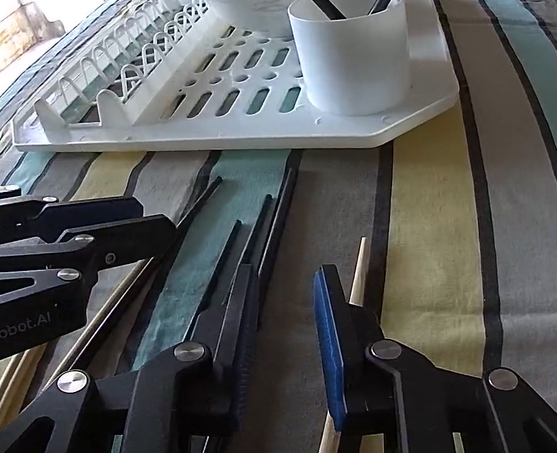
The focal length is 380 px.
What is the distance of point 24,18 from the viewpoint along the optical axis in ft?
8.925

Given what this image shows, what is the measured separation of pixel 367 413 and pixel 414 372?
1.3 cm

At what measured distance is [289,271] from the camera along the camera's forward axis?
173 millimetres

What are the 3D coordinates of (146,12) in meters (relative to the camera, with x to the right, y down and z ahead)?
(-0.154, -0.241, 0.373)

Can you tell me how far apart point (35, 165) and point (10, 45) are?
378.5cm

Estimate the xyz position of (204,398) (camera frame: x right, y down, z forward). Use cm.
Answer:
(-1.5, 3.5, 7.2)

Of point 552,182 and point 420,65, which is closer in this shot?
point 552,182

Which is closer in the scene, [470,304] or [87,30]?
[470,304]

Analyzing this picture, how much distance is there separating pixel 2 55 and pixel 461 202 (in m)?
4.027

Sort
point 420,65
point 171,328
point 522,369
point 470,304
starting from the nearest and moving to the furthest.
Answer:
point 522,369, point 470,304, point 171,328, point 420,65

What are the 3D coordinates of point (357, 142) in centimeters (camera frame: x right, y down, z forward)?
(4.1, -4.3, 19.1)

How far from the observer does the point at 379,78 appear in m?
0.192

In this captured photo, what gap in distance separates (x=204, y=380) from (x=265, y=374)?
0.076 metres

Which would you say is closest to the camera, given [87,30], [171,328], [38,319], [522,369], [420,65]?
[38,319]

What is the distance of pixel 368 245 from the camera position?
17.3 centimetres

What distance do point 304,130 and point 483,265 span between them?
120mm

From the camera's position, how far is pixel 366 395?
73 millimetres

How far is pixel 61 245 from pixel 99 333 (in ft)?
0.231

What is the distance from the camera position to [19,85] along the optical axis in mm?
421

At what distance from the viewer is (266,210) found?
19.7cm

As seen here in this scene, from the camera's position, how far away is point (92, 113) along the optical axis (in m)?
0.296

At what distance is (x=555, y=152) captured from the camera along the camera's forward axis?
0.178m

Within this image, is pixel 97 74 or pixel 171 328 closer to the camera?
pixel 171 328
